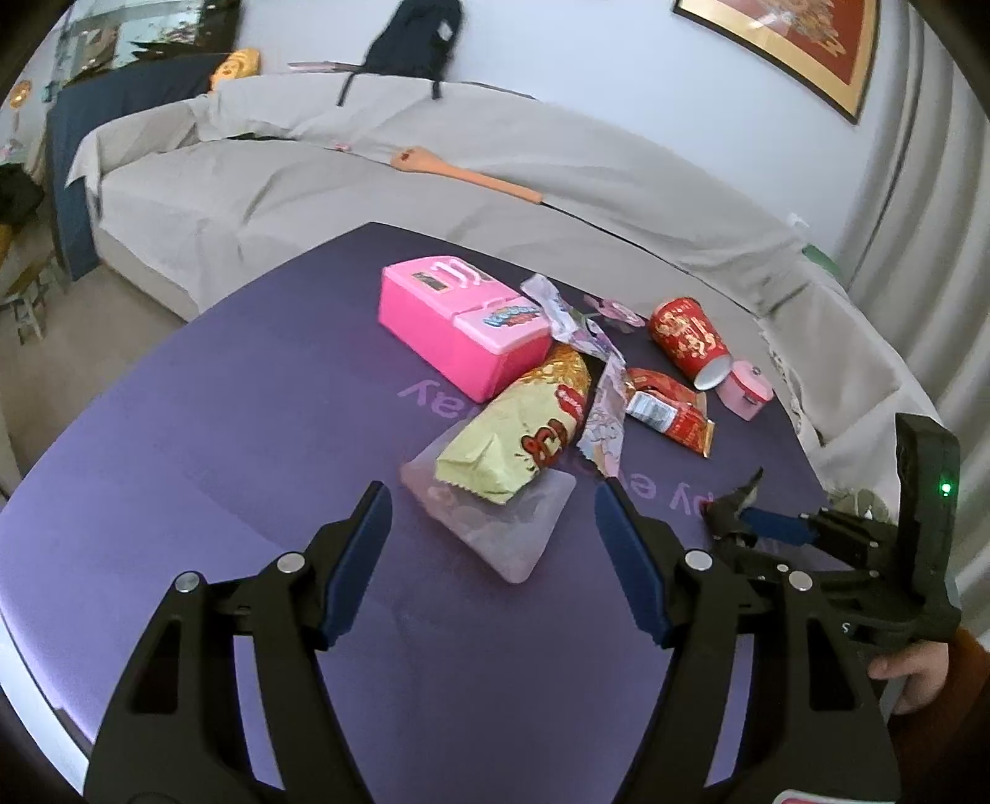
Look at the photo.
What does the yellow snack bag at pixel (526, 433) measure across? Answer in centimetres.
Just about 4.4 centimetres.
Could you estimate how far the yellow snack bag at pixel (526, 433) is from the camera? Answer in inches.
7.2 inches, roughly.
